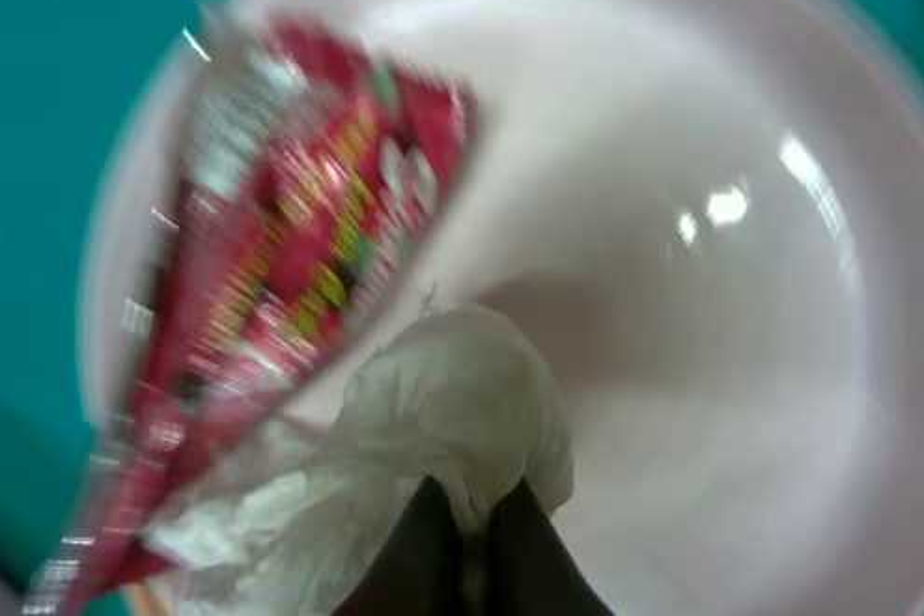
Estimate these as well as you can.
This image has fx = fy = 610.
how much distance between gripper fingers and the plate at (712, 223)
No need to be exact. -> 3 in in a straight line.
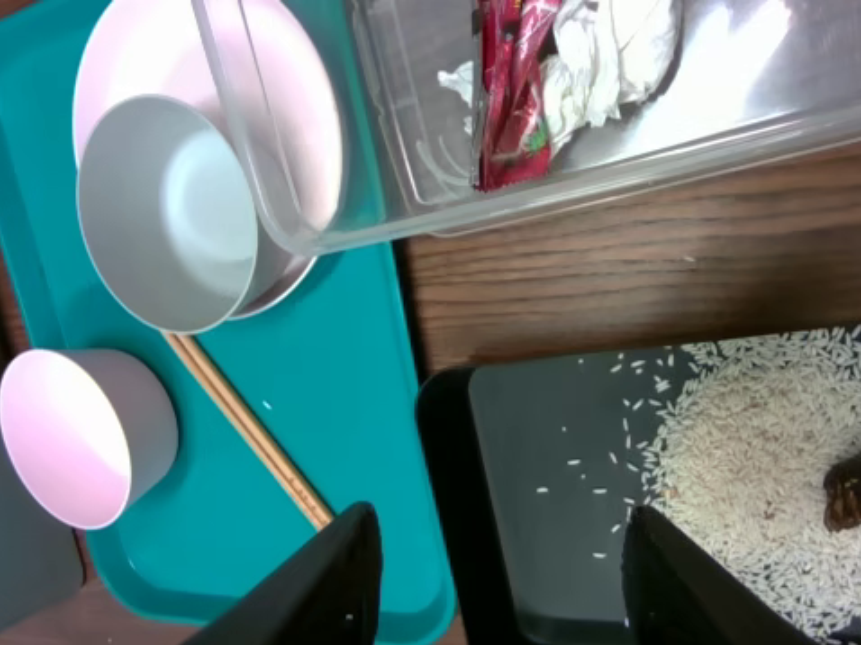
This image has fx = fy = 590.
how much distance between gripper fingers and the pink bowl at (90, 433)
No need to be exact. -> 17 in in a straight line.
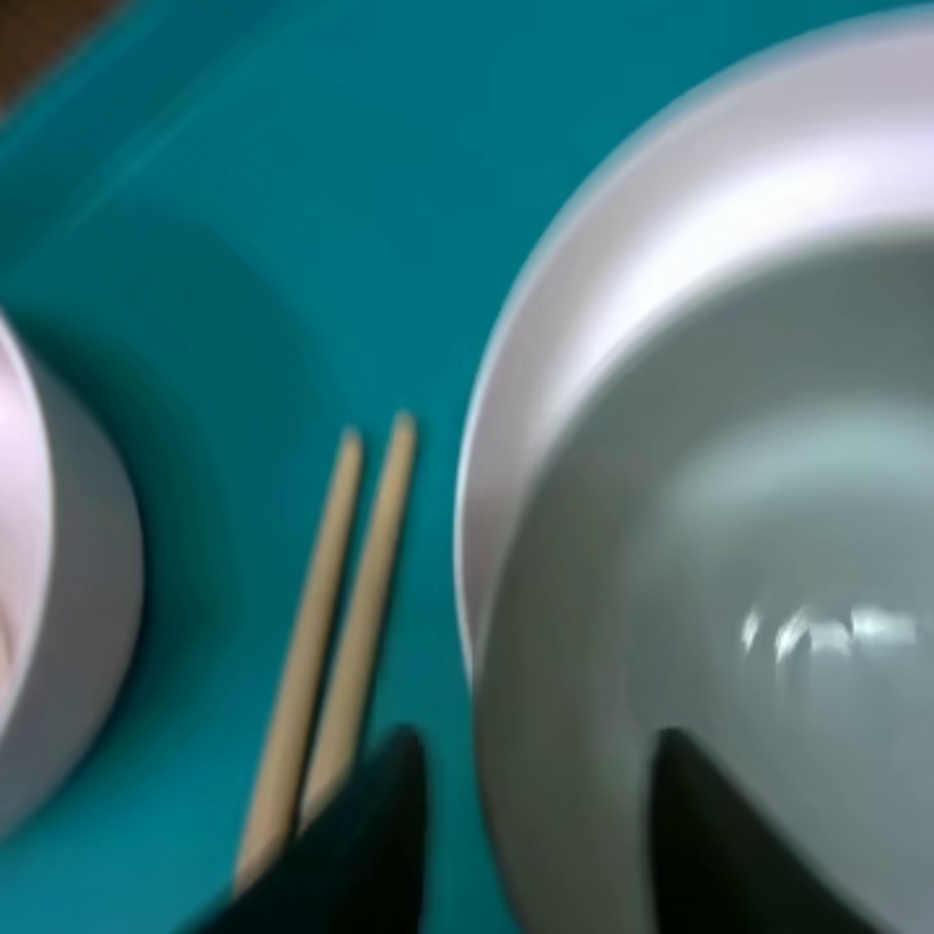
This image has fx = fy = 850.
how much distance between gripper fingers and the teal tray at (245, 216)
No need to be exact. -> 5 in in a straight line.
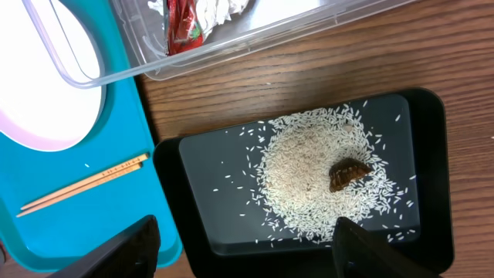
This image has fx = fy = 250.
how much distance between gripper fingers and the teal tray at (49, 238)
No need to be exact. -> 17 in in a straight line.
